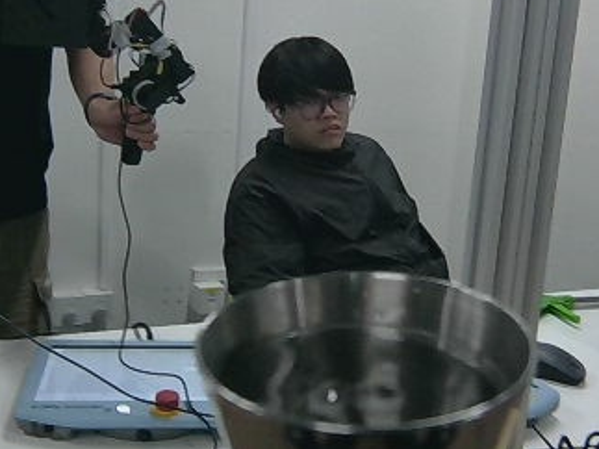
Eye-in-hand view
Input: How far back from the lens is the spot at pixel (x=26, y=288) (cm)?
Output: 155.8 cm
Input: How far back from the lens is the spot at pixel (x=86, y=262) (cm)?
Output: 252.8 cm
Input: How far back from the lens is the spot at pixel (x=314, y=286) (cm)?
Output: 24.4 cm
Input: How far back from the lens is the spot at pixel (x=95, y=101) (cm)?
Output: 138.8 cm
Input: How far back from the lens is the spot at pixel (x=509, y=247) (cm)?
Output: 66.3 cm
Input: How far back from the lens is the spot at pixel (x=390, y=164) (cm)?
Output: 204.4 cm
